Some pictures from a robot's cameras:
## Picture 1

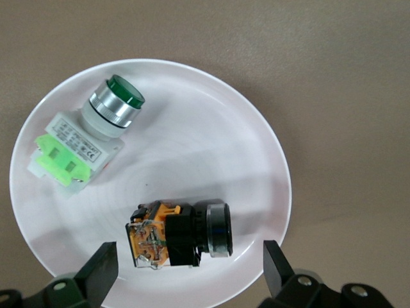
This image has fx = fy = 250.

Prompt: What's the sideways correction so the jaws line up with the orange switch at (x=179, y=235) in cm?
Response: left: 0.7

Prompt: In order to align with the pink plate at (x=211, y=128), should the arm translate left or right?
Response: right

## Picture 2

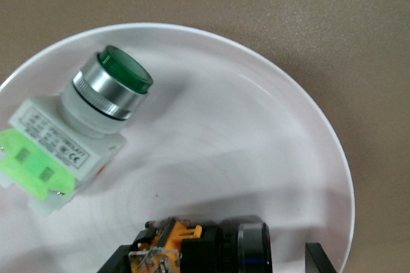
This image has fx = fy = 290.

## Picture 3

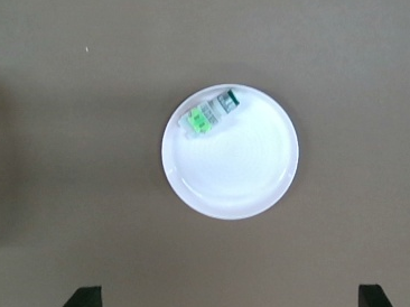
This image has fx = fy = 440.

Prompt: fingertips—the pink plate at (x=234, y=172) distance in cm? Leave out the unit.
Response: 44.3

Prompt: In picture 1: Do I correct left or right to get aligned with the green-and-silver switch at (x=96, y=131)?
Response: left

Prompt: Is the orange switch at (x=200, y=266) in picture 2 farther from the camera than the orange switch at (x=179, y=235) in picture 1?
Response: No

